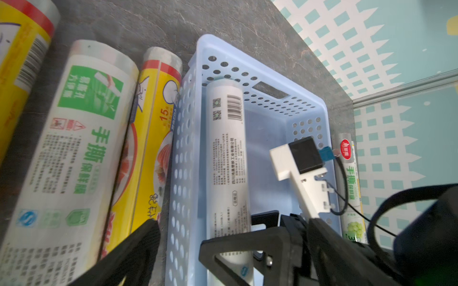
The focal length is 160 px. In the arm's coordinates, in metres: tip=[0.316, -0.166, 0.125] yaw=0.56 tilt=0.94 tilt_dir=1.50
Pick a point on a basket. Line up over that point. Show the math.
Basket: at (291, 117)
Where the gripper would land: (190, 214)
Offset right in the picture ≈ 0.223 m
Offset up in the picture ≈ 0.142 m
Picture right, in the arm's axes = (cos(yaw), sin(yaw)) = (cos(0.56), sin(0.56)) = (0.847, 0.531)
Picture up, in the arm's axes = (-sin(yaw), cos(yaw)) = (-0.531, 0.847)
Move = offset right × picture right + offset up × picture up = 0.223 × (0.847, 0.531) + 0.142 × (-0.531, 0.847) = (0.113, 0.239) m
New position = tip + move = (0.316, -0.166) + (0.113, 0.239) = (0.429, 0.073) m
Distance to move = √(0.113² + 0.239²) = 0.264 m
Already lined up (within 0.02 m)? 0.264 ≥ 0.02, so no
